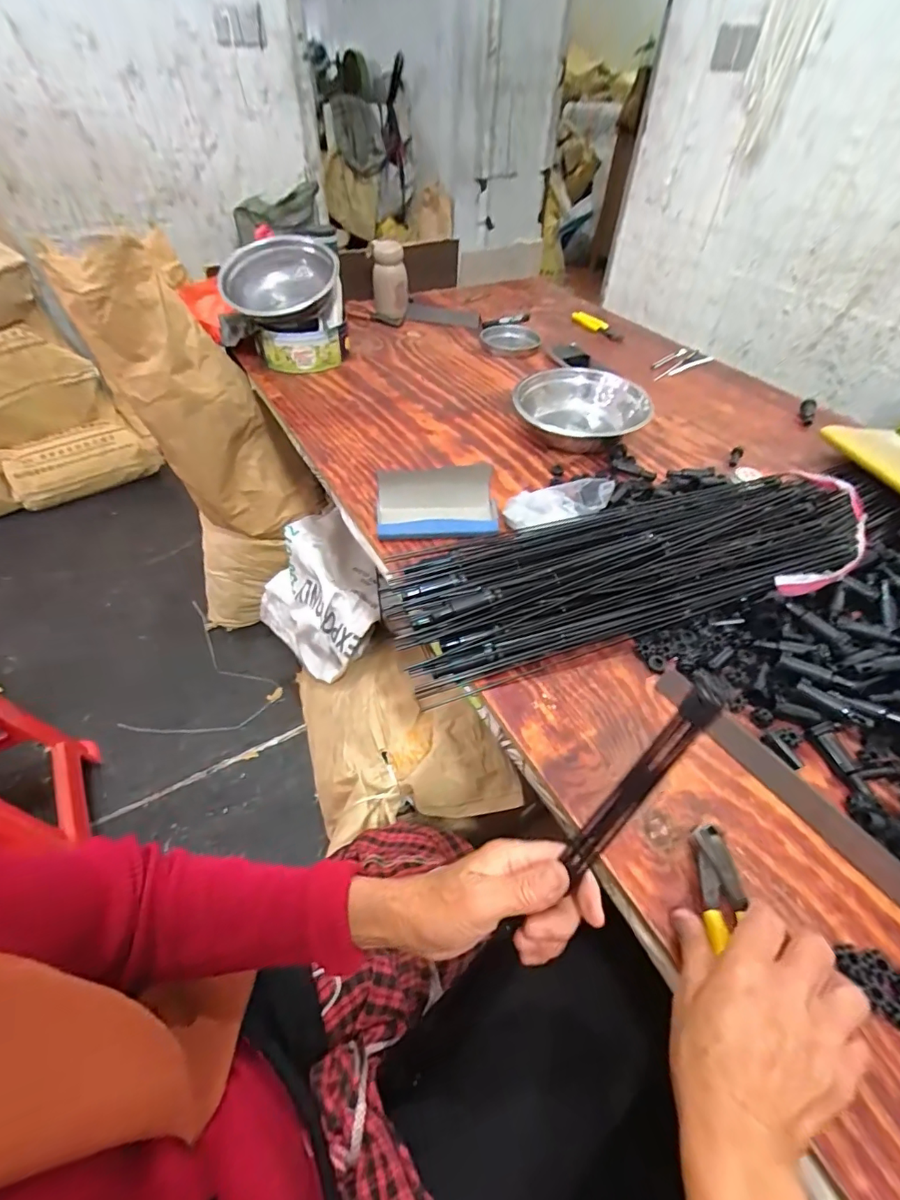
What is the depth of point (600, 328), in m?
1.160
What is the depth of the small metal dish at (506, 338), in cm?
110.3
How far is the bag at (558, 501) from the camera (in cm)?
62.1
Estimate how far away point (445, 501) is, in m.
0.645
